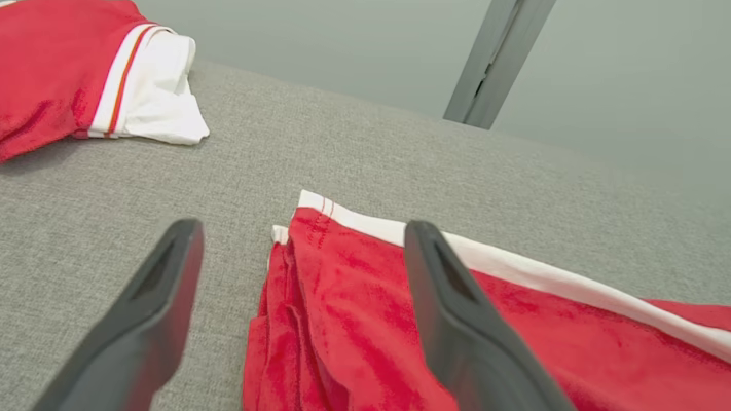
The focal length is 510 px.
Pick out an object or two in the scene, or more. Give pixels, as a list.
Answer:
- garment [556, 369]

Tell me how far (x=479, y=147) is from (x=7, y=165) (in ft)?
1.09

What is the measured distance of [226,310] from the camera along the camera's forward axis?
0.21 m

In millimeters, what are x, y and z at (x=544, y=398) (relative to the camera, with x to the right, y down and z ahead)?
(24, 26, 71)

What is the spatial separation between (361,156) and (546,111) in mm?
519

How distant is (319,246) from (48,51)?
203 millimetres

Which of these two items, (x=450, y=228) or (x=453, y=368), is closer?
(x=453, y=368)

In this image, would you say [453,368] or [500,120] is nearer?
[453,368]

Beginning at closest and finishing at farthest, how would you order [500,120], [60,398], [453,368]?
[60,398], [453,368], [500,120]

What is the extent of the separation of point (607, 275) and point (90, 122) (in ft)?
1.01

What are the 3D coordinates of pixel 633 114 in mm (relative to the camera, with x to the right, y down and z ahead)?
(386, -132, 783)

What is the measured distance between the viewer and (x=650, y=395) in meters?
0.24

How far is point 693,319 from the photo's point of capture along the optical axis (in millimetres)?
266

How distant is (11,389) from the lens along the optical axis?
15.5 centimetres

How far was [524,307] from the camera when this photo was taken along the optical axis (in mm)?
251

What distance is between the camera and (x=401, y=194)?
315mm

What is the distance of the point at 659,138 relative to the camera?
806 millimetres

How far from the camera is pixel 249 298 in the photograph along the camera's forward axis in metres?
0.21
